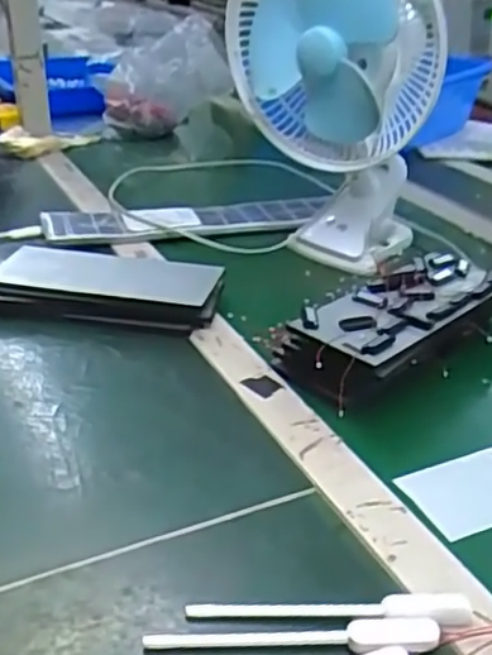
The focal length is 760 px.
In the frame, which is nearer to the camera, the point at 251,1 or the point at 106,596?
the point at 106,596

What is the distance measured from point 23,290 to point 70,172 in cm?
39.8

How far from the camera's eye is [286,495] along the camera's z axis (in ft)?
1.546

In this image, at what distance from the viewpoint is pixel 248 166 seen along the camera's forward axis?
1.025 metres

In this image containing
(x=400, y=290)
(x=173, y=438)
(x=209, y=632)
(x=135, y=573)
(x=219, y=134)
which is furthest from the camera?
(x=219, y=134)

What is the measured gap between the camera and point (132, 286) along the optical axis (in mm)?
651

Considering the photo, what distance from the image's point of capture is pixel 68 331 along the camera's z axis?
64.0cm

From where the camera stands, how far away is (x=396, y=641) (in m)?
0.366

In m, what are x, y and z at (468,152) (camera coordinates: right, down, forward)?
(0.320, -0.252, 1.098)

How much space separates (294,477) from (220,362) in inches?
5.97

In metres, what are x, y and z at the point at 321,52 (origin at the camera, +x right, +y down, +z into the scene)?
(0.067, -0.242, 0.678)

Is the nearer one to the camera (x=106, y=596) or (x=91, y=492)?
(x=106, y=596)

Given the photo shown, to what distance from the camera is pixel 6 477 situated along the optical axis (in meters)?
0.475

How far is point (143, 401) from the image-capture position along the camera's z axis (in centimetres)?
56.3

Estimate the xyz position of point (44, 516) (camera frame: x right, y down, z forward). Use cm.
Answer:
(-11.9, 11.2, 44.6)

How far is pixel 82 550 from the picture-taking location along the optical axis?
1.400 ft

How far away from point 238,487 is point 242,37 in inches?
18.76

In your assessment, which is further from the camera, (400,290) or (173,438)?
(400,290)

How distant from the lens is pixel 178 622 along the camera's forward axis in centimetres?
38.3

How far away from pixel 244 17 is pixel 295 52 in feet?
0.230

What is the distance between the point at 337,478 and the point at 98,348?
0.773ft

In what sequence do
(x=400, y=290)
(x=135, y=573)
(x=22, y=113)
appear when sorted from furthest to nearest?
(x=22, y=113) > (x=400, y=290) > (x=135, y=573)

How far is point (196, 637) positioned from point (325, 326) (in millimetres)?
247
